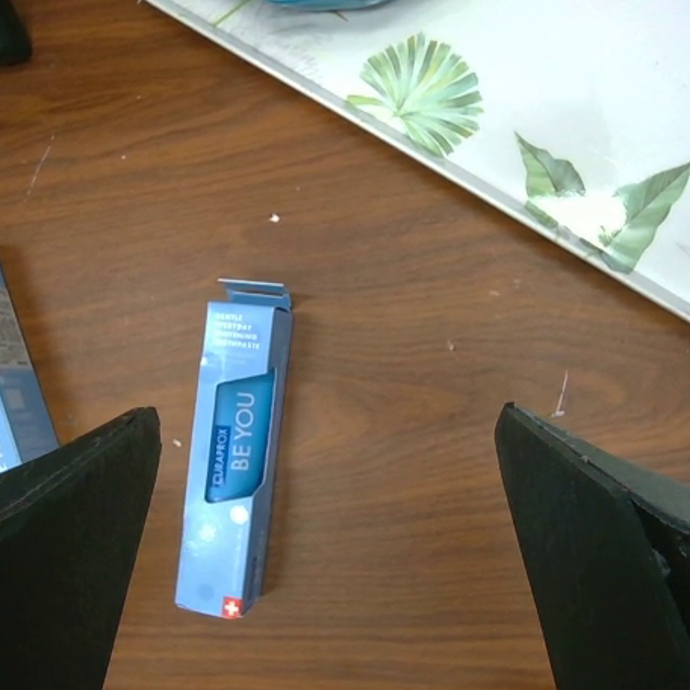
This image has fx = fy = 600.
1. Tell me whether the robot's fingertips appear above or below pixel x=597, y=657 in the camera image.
above
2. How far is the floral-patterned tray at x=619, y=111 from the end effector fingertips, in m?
0.249 m
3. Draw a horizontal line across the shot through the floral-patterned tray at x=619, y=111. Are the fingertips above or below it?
below
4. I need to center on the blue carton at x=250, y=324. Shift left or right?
left
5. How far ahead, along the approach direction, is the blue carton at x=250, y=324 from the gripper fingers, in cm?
12.0 cm
